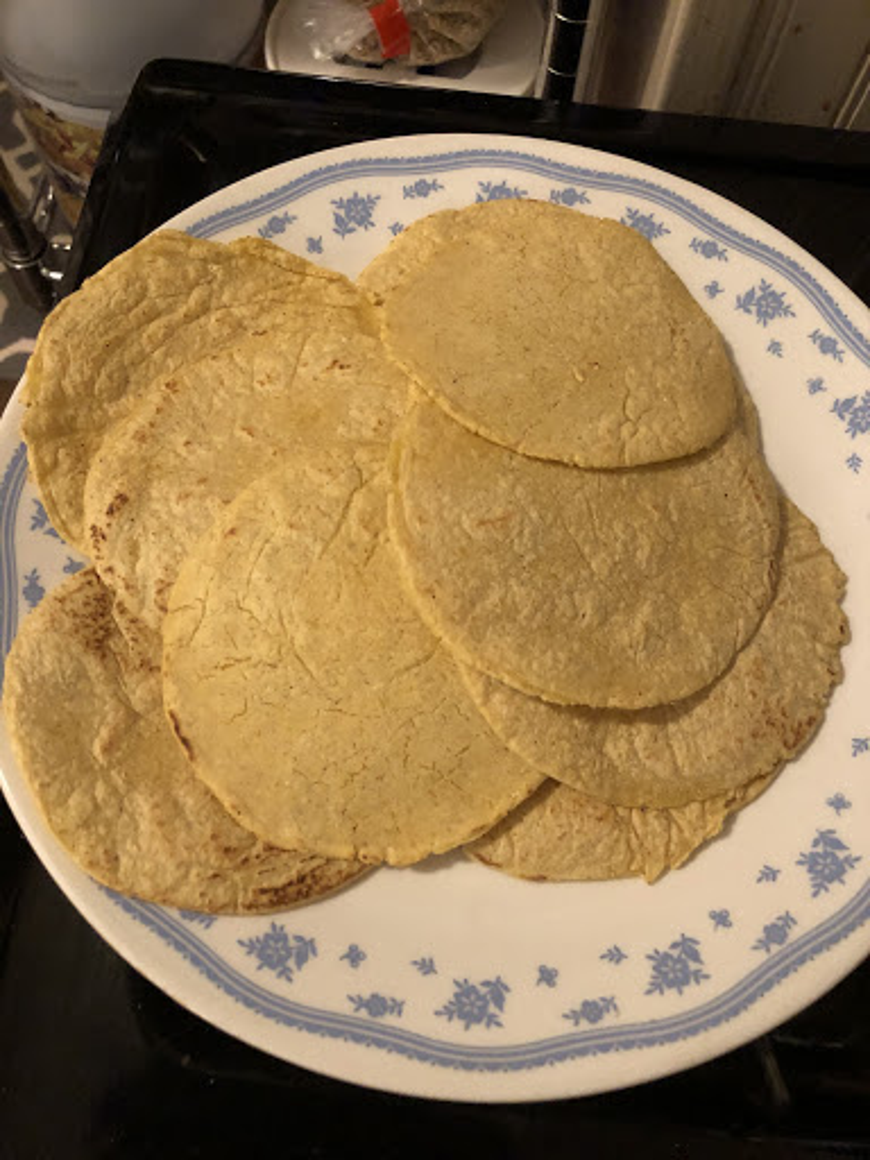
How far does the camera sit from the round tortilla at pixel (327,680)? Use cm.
approx. 47.7 cm
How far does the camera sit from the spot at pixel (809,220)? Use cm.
approx. 62.7 cm
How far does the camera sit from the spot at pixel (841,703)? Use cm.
approx. 51.2 cm
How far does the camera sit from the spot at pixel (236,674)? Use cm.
approx. 47.8 cm
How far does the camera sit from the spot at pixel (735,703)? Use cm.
approx. 49.6 cm
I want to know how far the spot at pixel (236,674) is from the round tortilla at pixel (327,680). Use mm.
approx. 30 mm
